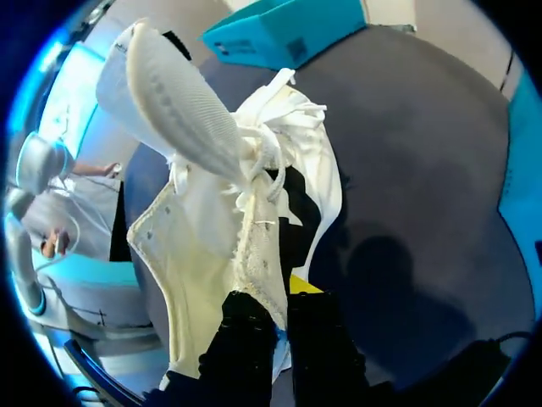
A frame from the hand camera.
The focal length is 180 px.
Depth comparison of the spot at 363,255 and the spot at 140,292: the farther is the spot at 140,292.
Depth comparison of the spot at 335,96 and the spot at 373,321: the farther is the spot at 335,96.
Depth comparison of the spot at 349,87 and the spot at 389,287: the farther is the spot at 349,87.
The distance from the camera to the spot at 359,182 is 0.186 m.
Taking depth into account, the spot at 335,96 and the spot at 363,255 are 0.226 m apart.
